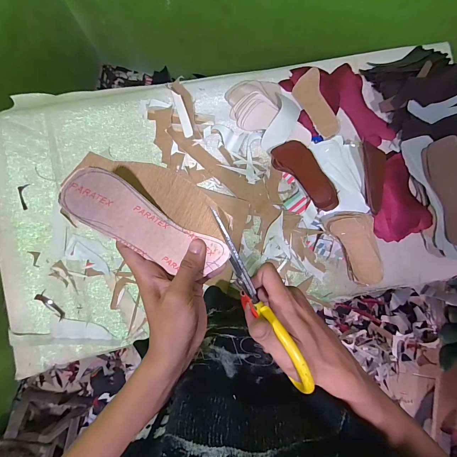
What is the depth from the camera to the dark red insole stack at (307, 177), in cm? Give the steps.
Edges: (275, 147), (337, 206)
Real span across the view ≈ 20.8 cm
Span in pixels = √((337 − 275)² + (206 − 147)²) = 86 px
Focal length ≈ 270 px
Depth = focal length × real span / span in pixels = 270 × 20.8 / 86 = 65.3 cm
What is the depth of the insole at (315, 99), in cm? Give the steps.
Edges: (303, 74), (328, 138)
Real span across the view ≈ 17.0 cm
Span in pixels = √((328 − 303)² + (138 − 74)²) = 69 px
Depth = focal length × real span / span in pixels = 270 × 17.0 / 69 = 66.5 cm
